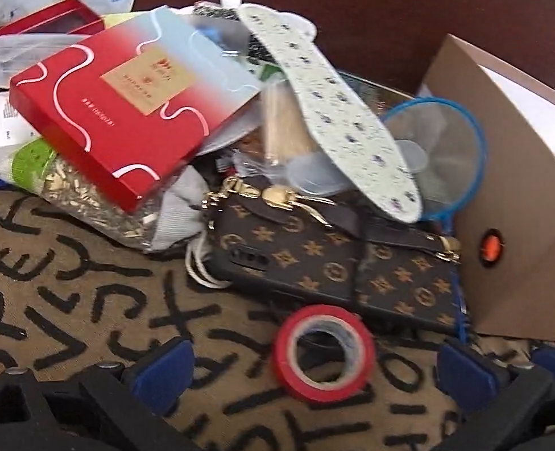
The camera sees the red gift box at (123, 105) at a depth of 207 mm.
Of the surface at (356, 445) and the dotted insole at (344, 122), the one nearer the lens is the surface at (356, 445).
The straight-line distance between the red gift box at (123, 105) and the monogram wallet at (339, 264) is 142 mm.
Relative to the camera, the red tape roll at (324, 352) sits at a depth of 208 mm.
